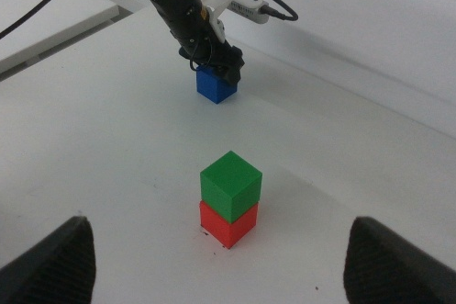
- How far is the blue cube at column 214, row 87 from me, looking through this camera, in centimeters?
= 66.6
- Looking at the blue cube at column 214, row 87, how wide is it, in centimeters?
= 6.4
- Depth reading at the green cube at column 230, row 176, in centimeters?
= 45.4
